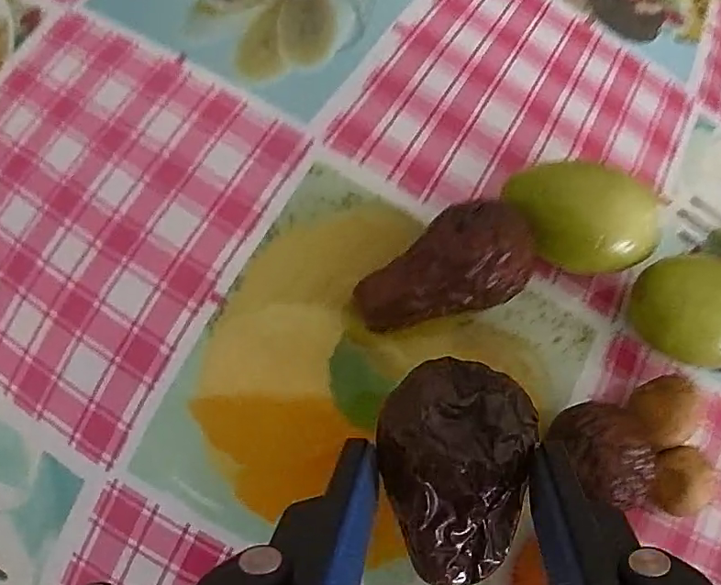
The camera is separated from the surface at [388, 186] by 181mm.
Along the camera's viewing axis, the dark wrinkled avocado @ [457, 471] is 108mm out.
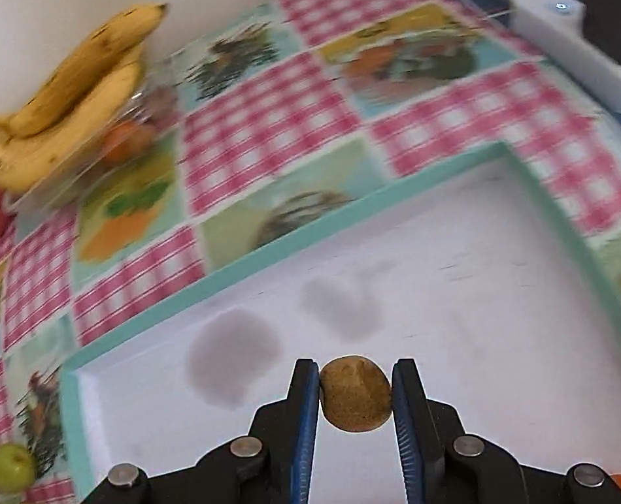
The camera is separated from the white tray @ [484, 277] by 174mm.
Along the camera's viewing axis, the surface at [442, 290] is 179mm out.
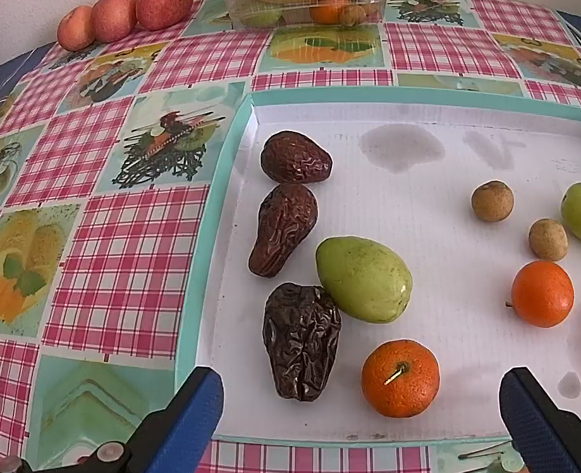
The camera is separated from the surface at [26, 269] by 254mm.
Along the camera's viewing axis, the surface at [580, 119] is 234mm out.
